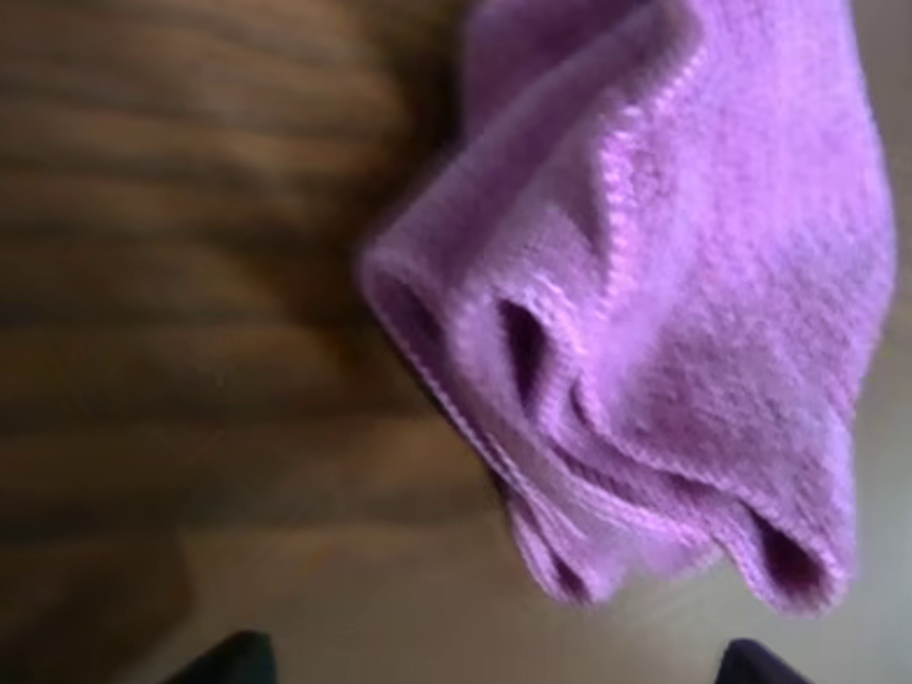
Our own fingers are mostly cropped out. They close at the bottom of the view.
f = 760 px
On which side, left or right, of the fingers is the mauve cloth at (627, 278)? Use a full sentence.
Relative to my fingers, the mauve cloth is on my right.
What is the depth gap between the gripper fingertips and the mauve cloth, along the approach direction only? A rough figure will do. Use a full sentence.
Along where the gripper points, the separation between its tips and the mauve cloth is 4 centimetres.
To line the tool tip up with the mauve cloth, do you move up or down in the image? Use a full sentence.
In image space, the end effector points at the mauve cloth after moving up.
